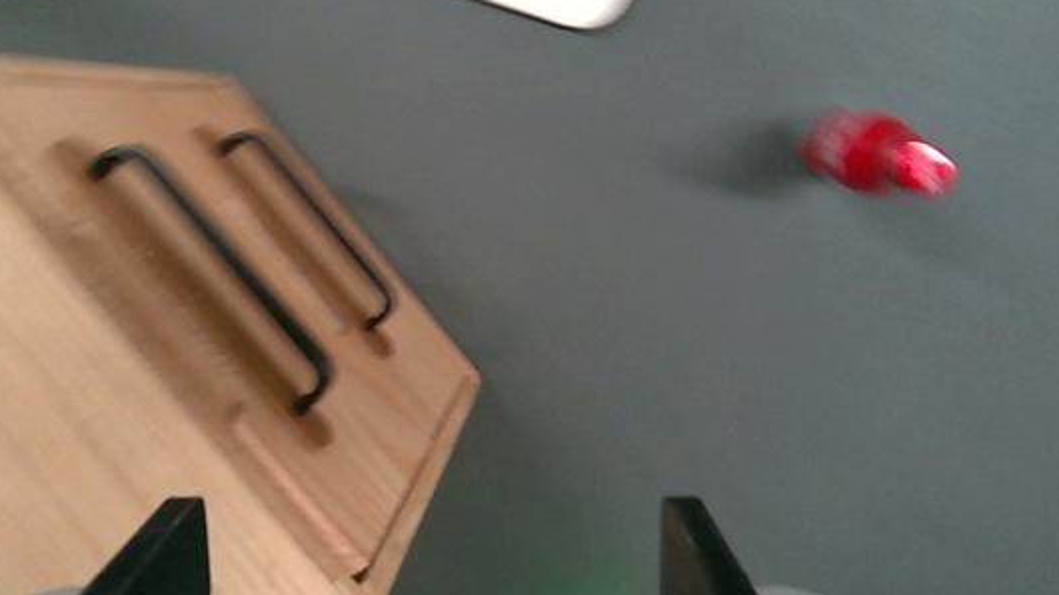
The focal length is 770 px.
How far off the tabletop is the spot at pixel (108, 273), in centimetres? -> 31.4 centimeters
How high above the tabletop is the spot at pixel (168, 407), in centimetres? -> 33.6 centimeters
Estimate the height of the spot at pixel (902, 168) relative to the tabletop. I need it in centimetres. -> 14.1 centimeters
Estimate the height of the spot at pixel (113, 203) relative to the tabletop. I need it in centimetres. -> 27.5 centimeters
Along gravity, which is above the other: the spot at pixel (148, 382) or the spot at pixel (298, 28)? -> the spot at pixel (148, 382)
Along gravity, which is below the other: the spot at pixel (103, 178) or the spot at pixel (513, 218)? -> the spot at pixel (513, 218)
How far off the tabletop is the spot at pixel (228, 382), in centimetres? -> 29.7 centimeters
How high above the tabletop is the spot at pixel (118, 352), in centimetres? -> 33.6 centimeters
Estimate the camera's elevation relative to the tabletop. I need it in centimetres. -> 62.6 centimeters
